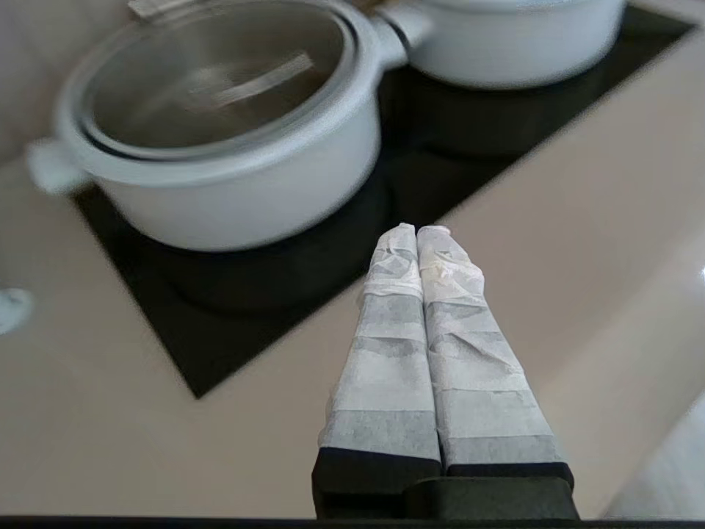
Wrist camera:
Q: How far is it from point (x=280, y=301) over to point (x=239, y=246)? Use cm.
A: Around 7.2 centimeters.
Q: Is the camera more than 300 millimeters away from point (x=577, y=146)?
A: Yes.
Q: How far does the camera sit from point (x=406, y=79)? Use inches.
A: 26.3 inches.
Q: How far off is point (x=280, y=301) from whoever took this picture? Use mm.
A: Its depth is about 478 millimeters.
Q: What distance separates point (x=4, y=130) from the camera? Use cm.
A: 62.7 centimeters from the camera.
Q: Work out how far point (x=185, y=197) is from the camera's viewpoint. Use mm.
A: 430 millimeters from the camera.
